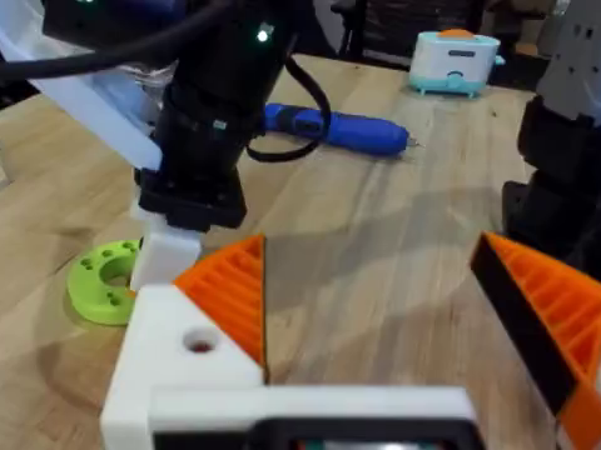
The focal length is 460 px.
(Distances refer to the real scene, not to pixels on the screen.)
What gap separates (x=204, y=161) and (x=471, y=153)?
490mm

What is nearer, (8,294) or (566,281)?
(566,281)

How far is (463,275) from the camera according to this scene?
0.441 metres

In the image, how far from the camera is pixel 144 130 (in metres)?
0.257

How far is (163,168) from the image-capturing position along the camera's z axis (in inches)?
10.55

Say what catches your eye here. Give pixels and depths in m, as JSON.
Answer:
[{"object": "green disc", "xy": [104, 283], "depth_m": 0.358}]

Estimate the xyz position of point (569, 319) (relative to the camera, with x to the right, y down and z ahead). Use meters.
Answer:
(0.095, 0.034, 0.170)

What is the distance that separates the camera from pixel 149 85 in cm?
27.7

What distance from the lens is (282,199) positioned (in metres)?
0.516

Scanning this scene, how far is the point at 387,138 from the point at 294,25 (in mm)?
384

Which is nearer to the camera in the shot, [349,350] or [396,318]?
[349,350]

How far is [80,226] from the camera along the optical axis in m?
0.441

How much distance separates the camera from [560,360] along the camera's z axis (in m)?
0.157

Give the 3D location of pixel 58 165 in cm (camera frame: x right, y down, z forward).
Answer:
(-29.4, -7.2, 53.1)

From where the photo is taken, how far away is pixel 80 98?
0.227m

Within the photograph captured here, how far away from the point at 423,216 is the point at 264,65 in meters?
0.325

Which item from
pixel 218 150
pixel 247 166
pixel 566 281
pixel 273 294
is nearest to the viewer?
pixel 566 281

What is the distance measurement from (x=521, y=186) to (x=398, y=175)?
0.456ft
